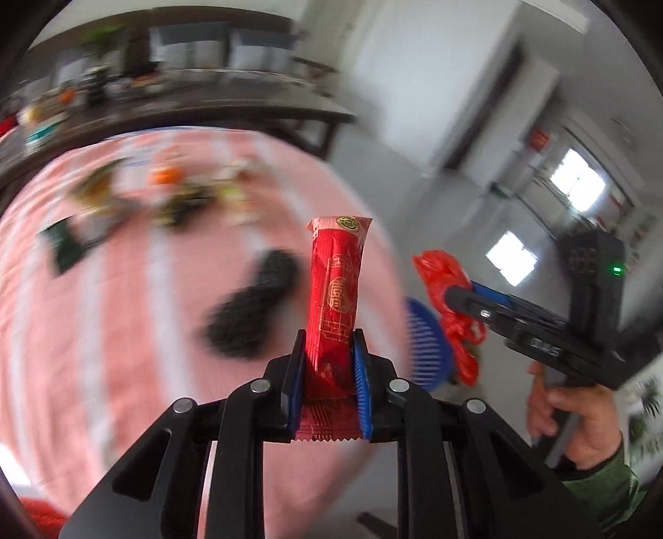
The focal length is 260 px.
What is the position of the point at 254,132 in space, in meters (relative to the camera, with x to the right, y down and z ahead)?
(-0.167, -0.324, 0.474)

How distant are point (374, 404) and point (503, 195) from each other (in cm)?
457.7

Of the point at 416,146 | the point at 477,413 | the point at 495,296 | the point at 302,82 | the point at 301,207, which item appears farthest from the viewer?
the point at 416,146

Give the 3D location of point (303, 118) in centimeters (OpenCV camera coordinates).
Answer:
(-8.3, -49.1, 66.3)

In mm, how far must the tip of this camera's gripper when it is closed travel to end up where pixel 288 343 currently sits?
95

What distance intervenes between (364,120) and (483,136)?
67.63 inches

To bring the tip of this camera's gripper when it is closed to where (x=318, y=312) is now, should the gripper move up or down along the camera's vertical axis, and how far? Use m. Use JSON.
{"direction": "up", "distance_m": 0.021}

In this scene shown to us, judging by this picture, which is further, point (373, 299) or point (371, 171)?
point (371, 171)

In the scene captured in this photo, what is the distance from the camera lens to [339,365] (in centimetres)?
9.7

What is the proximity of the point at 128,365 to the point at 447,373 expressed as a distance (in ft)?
2.05

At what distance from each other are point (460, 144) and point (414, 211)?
6.639 feet

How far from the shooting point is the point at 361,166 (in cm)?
172.3

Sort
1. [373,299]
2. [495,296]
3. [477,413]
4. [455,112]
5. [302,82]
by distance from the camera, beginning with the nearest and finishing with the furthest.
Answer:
[477,413] → [495,296] → [373,299] → [302,82] → [455,112]

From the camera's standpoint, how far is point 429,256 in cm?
21.0

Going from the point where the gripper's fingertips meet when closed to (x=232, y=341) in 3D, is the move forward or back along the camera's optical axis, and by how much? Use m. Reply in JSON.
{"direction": "forward", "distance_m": 0.053}

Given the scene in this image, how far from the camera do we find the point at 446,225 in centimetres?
163.1

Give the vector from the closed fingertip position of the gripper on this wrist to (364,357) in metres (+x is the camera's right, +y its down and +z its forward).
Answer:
(0.013, -0.005, -0.038)

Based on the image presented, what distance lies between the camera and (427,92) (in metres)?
1.84

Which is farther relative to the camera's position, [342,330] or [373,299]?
[373,299]

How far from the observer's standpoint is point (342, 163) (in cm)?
163.1

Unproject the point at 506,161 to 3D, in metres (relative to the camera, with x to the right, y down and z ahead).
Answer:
(2.477, -1.649, 2.622)

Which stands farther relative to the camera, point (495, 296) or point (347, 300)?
point (495, 296)

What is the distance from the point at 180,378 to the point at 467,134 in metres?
3.62

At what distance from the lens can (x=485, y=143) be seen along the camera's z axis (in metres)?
2.63

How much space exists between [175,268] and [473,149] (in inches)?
149.14

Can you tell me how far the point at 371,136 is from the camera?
97.14 inches

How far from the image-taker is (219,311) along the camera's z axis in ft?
0.64
